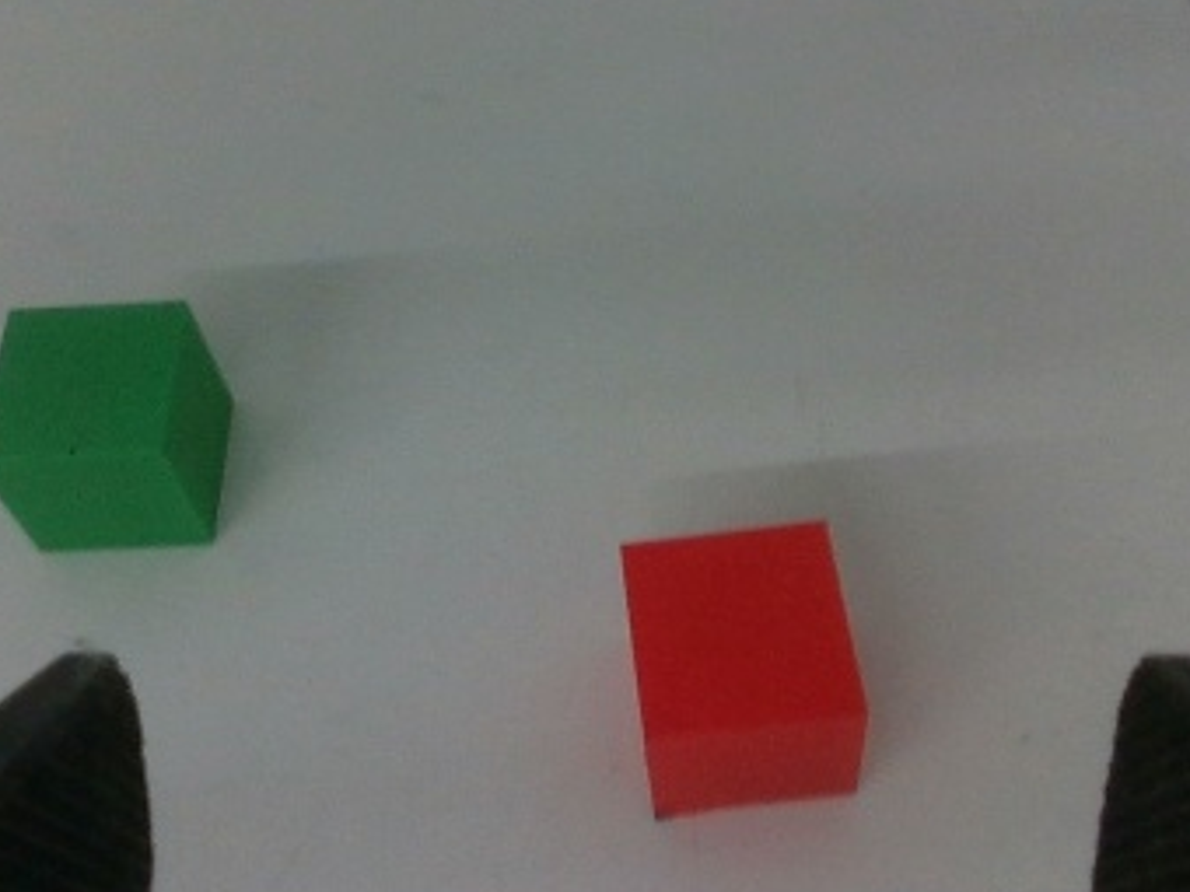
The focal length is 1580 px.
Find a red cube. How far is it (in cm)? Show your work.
Position in the image: (750, 676)
Opposite edges: (731, 534), (765, 802)
Span in pixels = √((765 − 731)² + (802 − 534)²) = 270 px
Real span ≈ 6.5 cm
Distance = focal length × real span ÷ span in pixels = 1580 × 6.5 ÷ 270 = 38.0 cm
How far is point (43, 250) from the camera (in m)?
0.509
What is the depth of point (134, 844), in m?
0.115
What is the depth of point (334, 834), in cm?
39.4
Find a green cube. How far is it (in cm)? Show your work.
Position in the image: (103, 432)
Opposite edges: (97, 305), (108, 546)
Span in pixels = √((108 − 97)² + (546 − 305)²) = 241 px
Real span ≈ 6.7 cm
Distance = focal length × real span ÷ span in pixels = 1580 × 6.7 ÷ 241 = 43.9 cm
